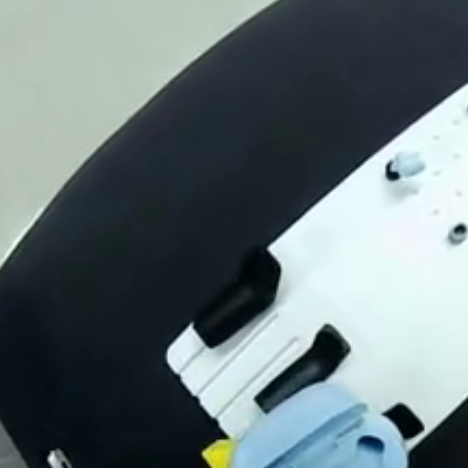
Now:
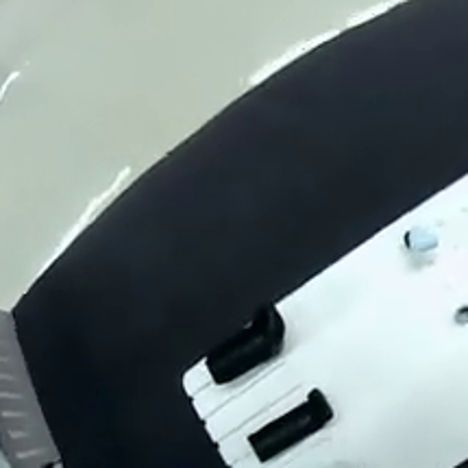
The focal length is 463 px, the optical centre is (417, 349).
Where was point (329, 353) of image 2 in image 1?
[326, 295]
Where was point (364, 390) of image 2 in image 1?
[373, 323]
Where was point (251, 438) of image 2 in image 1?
[257, 399]
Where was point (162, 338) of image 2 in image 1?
[134, 321]
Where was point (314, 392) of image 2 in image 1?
[325, 329]
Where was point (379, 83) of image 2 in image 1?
[332, 37]
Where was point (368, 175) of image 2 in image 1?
[336, 119]
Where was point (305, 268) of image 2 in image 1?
[285, 214]
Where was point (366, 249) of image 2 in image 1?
[346, 186]
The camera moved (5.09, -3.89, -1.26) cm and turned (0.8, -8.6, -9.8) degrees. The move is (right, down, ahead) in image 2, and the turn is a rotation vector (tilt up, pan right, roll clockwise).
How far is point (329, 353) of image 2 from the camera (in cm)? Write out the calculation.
In image 1: (326, 295)
Lens distortion: small
With the camera's turn undone = (326, 295) rotated by (-0.8, 8.6, 9.8) degrees = (406, 294)
Parallax in x = 406 - 329 = 77 px
Pixels from centre = 406 - 417 = -11 px
Depth = (focal length * move right - pixels from centre * move ahead) / parallax = (463 * 5.09 - (-11) * (-1.26)) / 77 = (2356.67 - 13.86) / 77 = 2342.81 / 77 = 30.4 cm
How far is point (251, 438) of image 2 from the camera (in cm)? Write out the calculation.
In image 1: (257, 399)
Lens distortion: too large to triangulate
Depth by eye: about 28.1 cm
